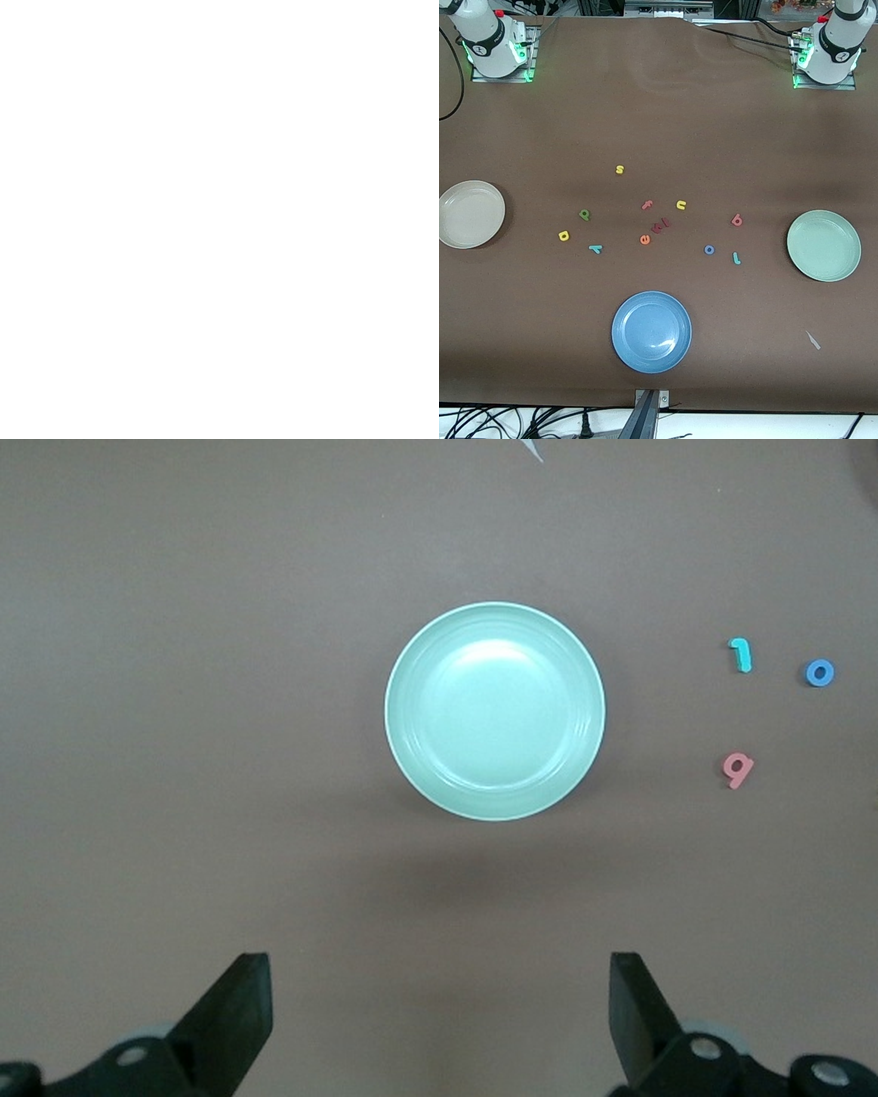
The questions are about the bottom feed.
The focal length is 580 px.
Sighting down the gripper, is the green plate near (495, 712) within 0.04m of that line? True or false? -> false
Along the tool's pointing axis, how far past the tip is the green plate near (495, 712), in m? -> 0.378m
